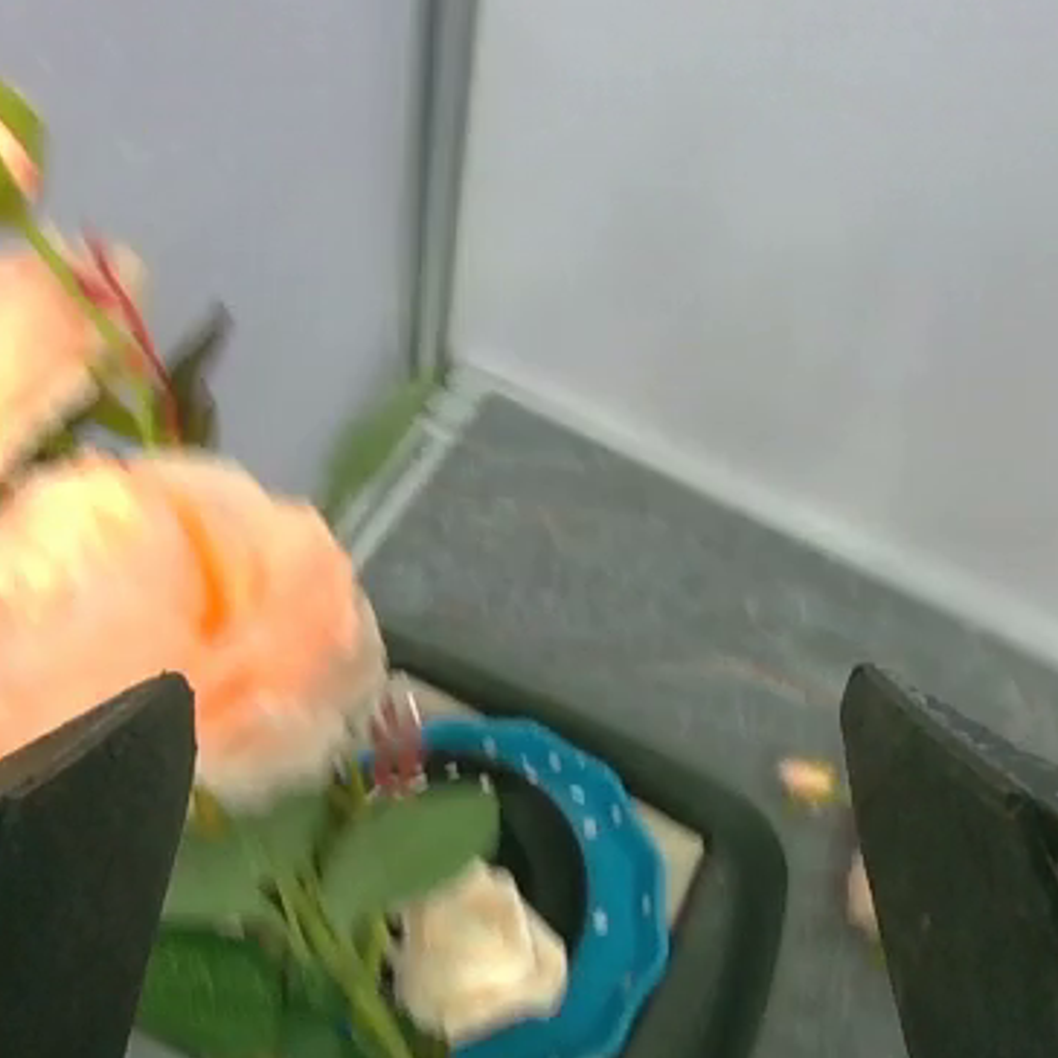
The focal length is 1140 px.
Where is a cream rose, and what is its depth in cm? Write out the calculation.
Pixel: (478, 966)
Endpoints: (406, 1011), (538, 921)
Span in pixels = √((538 - 406)² + (1011 - 921)²) = 160 px
Actual span ≈ 4.2 cm
Distance = focal length × actual span / span in pixels = 1140 × 4.2 / 160 = 29.9 cm
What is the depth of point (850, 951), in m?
0.64
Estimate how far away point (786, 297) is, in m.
0.69
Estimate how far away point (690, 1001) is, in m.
0.60
